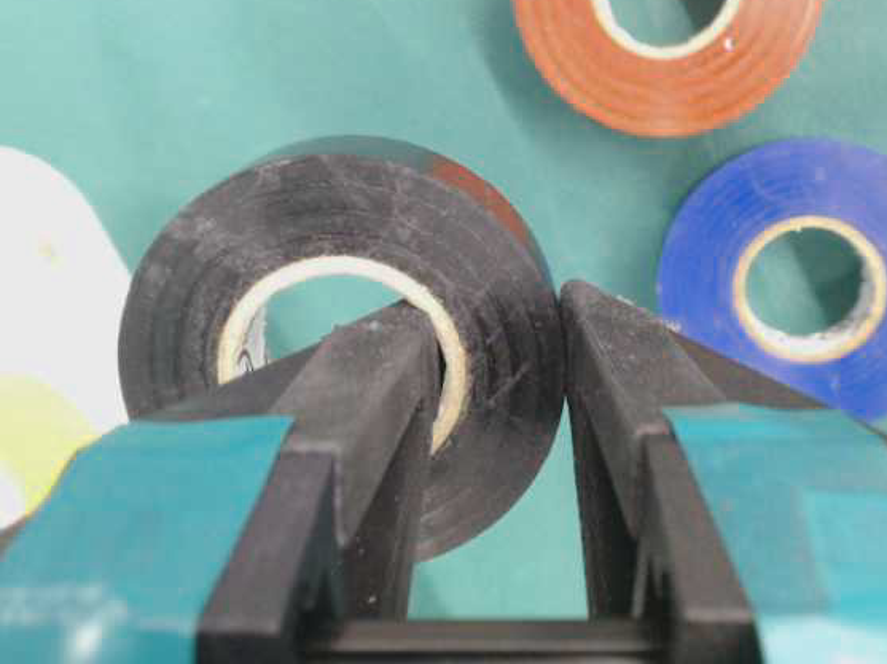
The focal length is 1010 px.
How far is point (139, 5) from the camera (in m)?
0.288
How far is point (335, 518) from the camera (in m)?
0.089
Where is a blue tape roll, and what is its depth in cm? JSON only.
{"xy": [844, 185], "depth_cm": 24.8}
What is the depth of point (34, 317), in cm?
31.0
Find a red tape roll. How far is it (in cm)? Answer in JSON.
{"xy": [685, 89], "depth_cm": 25.0}
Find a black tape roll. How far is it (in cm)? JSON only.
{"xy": [335, 206], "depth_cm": 13.7}
